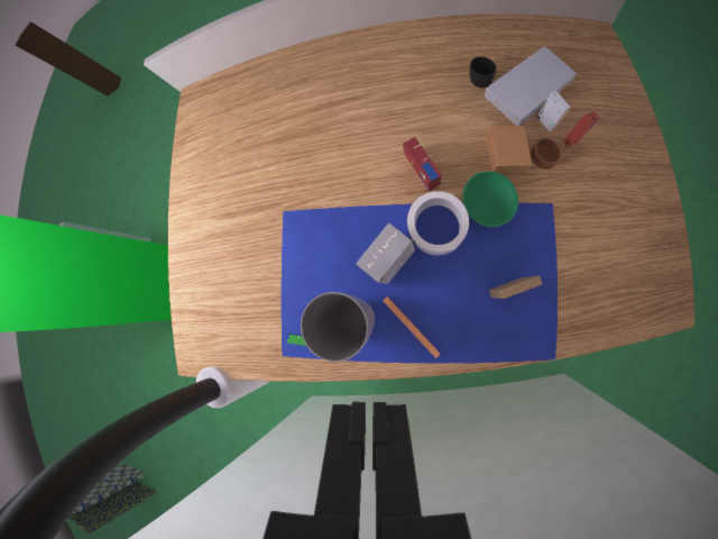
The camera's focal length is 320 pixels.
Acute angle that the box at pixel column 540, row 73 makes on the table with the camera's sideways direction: 39°
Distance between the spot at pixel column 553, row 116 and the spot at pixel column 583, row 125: 0.065 m
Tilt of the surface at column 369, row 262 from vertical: 90°
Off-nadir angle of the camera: 13°
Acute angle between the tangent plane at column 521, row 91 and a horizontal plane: 0°
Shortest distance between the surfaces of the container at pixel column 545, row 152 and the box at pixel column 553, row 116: 0.029 m
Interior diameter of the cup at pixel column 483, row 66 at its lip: 0.046 m
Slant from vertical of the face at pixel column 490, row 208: 89°
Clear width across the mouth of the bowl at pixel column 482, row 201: 0.092 m
